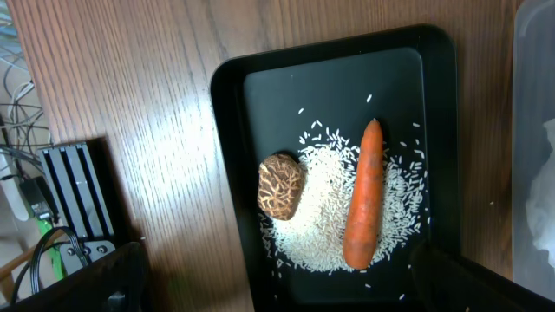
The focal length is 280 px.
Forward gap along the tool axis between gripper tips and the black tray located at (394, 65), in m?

0.178m

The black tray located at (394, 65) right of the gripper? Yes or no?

Yes

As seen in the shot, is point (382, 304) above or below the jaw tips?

Below

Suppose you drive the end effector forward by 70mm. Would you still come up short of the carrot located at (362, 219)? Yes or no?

Yes

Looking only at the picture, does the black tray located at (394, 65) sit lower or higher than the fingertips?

Higher

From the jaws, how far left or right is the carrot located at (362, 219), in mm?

75mm to the right

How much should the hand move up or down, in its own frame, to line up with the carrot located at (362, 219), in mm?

89mm down

